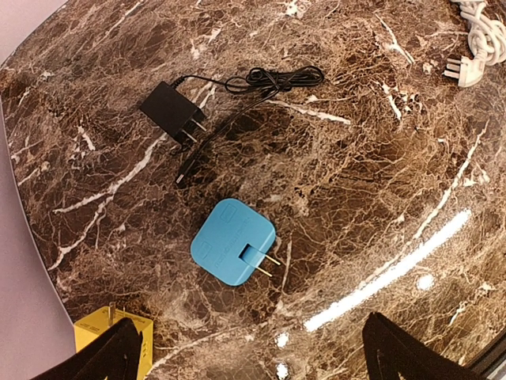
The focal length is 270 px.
(1) If the robot picked up the black adapter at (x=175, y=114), would it need to carry it left or right to reach the white plug at (x=468, y=70)?
A) right B) left
Solution: A
(2) In the camera image, which side of the blue square plug at (x=231, y=245) is the gripper on: left or right?
A) right B) left
Solution: A
(3) Which vertical direction in the frame gets the white plug at (x=468, y=70) over to the yellow plug at (x=88, y=328)?
A) down B) up
Solution: A
(4) Is the yellow plug at (x=88, y=328) on the right-hand or left-hand side of the white plug at (x=468, y=70) in this picture?
A) right B) left
Solution: B
(5) In the frame, which way do you look from the yellow plug at (x=88, y=328) to find the blue square plug at (x=231, y=245): down or up?
A) down B) up
Solution: B
